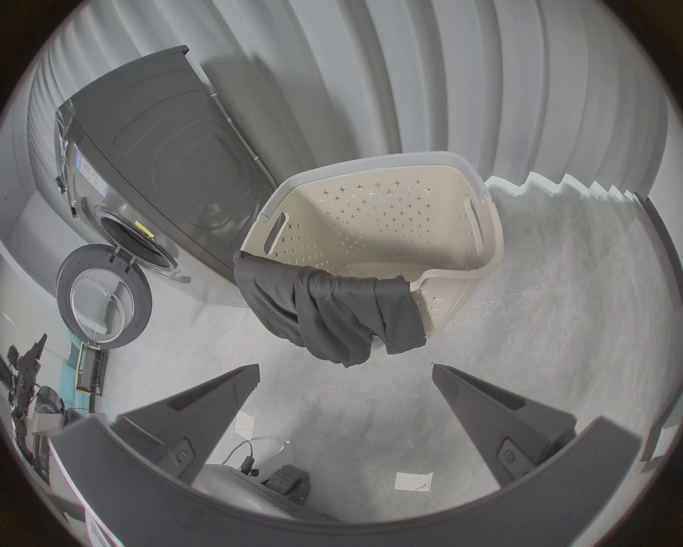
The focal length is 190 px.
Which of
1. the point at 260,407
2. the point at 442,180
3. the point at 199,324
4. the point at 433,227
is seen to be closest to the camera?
the point at 442,180

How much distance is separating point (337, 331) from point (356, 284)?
108 mm

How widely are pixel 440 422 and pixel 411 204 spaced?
518 mm

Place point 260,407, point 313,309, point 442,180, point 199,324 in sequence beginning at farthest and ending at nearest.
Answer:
1. point 199,324
2. point 260,407
3. point 442,180
4. point 313,309

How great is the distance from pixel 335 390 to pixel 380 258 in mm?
424

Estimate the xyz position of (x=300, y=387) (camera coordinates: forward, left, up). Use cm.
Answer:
(48.9, 12.3, -34.4)

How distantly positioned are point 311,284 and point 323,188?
26.1cm

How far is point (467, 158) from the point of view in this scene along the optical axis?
1.833 ft

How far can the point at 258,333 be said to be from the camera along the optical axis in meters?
0.639

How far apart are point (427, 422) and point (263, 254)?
1.757 ft

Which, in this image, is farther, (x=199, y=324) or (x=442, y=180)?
(x=199, y=324)

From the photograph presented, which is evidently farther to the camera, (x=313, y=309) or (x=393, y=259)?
(x=393, y=259)

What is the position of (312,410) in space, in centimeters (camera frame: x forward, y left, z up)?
(44.5, 8.4, -38.9)

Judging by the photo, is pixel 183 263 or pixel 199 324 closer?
pixel 183 263

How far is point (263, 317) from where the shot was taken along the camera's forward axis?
1.046 ft

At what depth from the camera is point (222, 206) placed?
0.434 m

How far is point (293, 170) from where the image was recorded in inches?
28.49

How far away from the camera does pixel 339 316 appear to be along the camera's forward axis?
0.262 metres

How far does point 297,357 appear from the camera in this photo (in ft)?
1.788

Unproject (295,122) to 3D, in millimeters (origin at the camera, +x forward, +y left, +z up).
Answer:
(537, 165, 537)

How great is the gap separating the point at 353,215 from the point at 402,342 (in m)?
0.318

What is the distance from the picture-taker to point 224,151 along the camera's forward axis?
420 mm

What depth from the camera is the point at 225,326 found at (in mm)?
716
